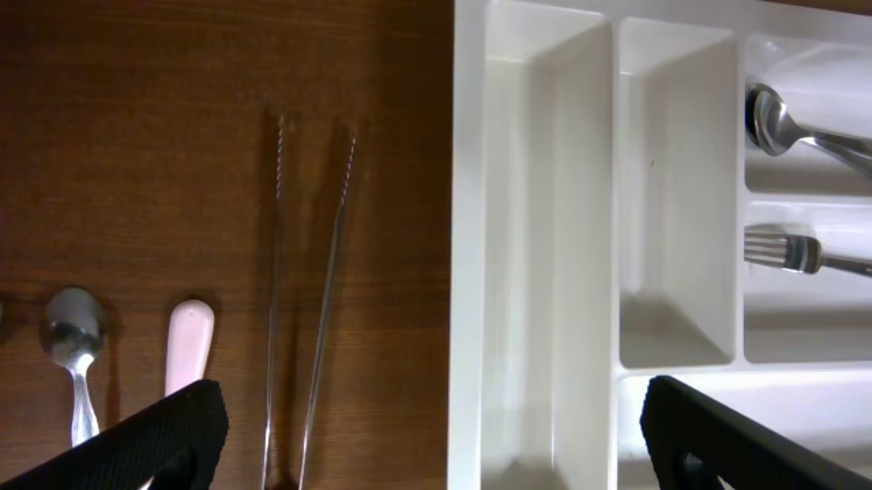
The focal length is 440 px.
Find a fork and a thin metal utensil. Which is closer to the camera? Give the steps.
Fork: at (792, 252), depth: about 30.1 cm
Thin metal utensil: at (341, 210), depth: about 26.1 cm
Compare the depths: 26.1 < 30.1
Closer: thin metal utensil
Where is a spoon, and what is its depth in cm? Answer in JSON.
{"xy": [773, 128], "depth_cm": 29.5}
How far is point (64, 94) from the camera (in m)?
0.235
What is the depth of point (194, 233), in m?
0.246
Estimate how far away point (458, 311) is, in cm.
22.2
